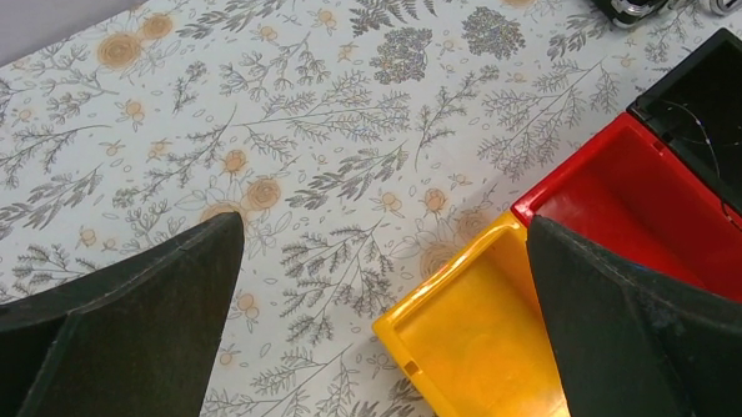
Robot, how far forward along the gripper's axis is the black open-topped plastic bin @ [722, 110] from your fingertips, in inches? 8.9 in from the fingertips.
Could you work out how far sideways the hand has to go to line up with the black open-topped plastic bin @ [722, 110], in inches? 11.4 in to the right, roughly.
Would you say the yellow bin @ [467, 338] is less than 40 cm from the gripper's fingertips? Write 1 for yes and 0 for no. 1
